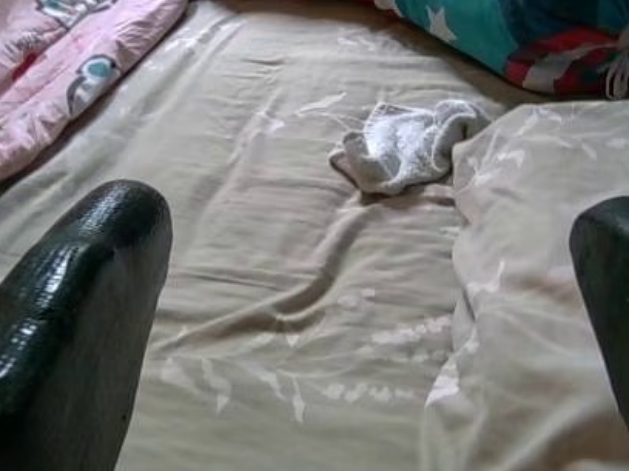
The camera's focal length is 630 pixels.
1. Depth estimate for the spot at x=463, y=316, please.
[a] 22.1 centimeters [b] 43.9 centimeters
[b]
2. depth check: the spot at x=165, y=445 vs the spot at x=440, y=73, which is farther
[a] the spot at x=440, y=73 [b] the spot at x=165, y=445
[a]
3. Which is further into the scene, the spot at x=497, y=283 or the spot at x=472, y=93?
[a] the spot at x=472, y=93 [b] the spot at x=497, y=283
[a]
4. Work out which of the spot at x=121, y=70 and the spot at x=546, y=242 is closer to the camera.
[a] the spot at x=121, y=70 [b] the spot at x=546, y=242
[b]
